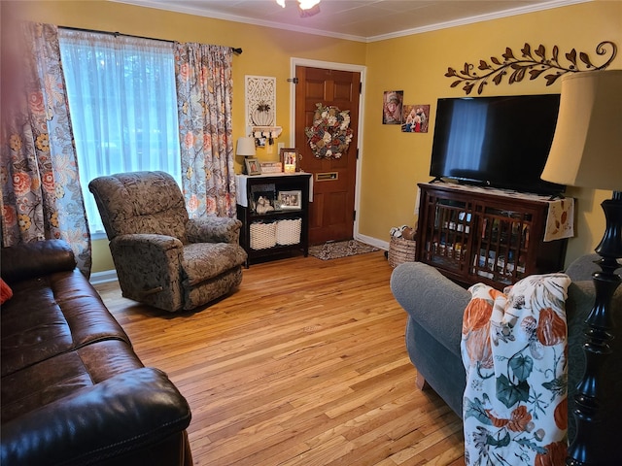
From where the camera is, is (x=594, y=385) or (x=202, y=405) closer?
(x=594, y=385)

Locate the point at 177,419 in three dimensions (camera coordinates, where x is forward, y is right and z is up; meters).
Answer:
(1.17, -0.35, -0.50)

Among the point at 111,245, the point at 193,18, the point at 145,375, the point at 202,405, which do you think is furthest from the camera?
the point at 193,18

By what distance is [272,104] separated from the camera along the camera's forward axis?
4.65m

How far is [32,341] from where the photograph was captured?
73.0 inches

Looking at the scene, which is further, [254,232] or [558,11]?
[254,232]

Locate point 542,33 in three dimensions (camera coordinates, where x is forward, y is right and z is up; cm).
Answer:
(355, 186, 160)

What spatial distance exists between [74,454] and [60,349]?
89 centimetres

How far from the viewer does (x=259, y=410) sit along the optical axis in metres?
2.25

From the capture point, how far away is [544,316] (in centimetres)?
148

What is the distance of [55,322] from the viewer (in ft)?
6.59

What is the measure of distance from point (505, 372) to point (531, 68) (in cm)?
299

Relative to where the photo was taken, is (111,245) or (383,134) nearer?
(111,245)

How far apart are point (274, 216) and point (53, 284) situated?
2.47 meters

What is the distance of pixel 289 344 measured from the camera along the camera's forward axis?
2916mm

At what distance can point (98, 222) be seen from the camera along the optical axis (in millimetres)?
3871

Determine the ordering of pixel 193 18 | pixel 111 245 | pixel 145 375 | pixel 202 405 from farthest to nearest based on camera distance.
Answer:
pixel 193 18 > pixel 111 245 > pixel 202 405 > pixel 145 375

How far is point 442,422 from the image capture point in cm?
218

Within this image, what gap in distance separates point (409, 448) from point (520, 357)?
0.77 metres

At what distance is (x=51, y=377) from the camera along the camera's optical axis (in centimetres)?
161

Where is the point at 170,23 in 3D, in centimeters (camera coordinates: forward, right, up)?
(389, -124, 184)

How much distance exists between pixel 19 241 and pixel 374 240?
363 cm

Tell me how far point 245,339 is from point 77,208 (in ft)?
6.18
